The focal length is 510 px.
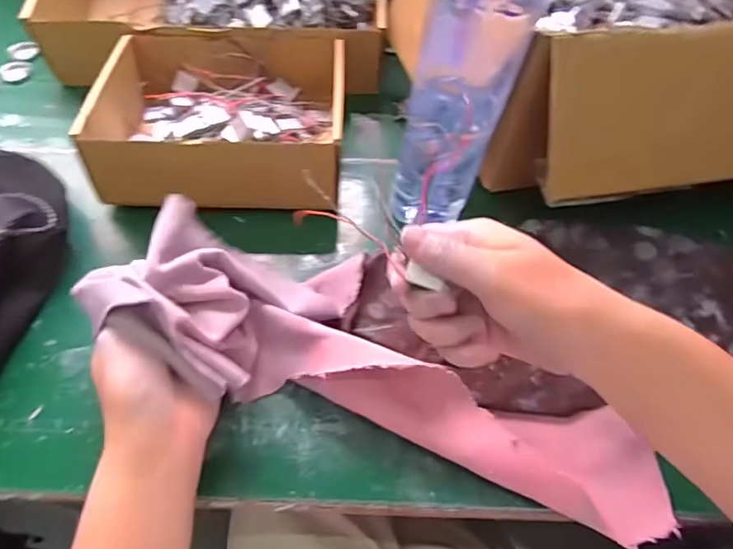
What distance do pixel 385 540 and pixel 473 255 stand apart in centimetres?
35.1

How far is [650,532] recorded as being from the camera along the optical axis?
0.323m

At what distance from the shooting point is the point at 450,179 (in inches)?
15.18

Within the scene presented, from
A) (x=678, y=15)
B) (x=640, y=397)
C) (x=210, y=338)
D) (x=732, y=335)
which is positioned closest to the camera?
(x=640, y=397)

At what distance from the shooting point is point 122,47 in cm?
46.0

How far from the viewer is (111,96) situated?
1.434 ft

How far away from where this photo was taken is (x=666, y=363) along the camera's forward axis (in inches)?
9.24

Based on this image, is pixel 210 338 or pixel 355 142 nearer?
pixel 210 338

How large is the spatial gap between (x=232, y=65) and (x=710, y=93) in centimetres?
42.1

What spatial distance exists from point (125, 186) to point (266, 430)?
0.775 feet

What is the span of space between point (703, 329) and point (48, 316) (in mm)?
513

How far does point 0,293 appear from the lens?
360 mm

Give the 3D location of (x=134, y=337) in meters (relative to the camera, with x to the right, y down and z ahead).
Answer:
(-0.133, 0.036, 0.284)

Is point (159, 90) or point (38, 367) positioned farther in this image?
point (159, 90)

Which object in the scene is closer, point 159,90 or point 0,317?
point 0,317

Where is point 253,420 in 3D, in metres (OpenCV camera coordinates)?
(-0.079, 0.102, 0.351)

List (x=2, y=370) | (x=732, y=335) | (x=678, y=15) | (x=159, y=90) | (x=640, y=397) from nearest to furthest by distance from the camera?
(x=640, y=397) < (x=2, y=370) < (x=732, y=335) < (x=678, y=15) < (x=159, y=90)

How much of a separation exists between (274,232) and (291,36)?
0.664 ft

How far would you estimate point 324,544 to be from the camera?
0.449 meters

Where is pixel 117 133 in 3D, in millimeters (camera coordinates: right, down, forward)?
(-224, -127, 448)

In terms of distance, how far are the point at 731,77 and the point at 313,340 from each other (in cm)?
39.3

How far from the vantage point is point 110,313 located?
0.932 ft

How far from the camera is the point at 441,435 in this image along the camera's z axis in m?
0.342
